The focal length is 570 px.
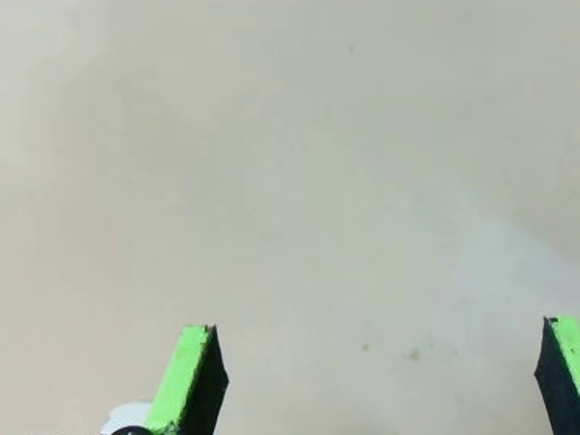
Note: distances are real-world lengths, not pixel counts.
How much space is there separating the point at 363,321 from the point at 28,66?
36.5cm

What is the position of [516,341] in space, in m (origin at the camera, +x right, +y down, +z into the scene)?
(0.115, 0.065, 0.272)

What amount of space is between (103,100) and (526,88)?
0.980 feet

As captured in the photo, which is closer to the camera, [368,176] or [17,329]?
[368,176]

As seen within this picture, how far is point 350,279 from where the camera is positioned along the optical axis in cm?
31.1

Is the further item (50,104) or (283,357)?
(50,104)

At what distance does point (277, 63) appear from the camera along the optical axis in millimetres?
372

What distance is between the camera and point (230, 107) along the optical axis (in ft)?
1.220

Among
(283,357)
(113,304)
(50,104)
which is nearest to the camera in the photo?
(283,357)

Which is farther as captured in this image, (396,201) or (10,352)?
(10,352)

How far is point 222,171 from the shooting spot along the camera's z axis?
0.358 m

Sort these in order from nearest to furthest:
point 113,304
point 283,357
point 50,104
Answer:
point 283,357
point 113,304
point 50,104

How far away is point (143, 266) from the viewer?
0.355 m

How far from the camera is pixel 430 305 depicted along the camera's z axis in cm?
29.2

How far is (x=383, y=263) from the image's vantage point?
12.11 inches

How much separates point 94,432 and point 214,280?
12.7 cm

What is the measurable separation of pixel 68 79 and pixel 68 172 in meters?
0.087

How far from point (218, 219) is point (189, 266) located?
0.033 m

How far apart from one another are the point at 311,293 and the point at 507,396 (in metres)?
0.119

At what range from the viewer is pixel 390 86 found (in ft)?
1.115

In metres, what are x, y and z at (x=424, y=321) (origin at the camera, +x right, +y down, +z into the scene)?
(0.070, 0.055, 0.291)

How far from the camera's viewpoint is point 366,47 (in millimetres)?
354

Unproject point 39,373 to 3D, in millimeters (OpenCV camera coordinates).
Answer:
(-173, 106, 357)
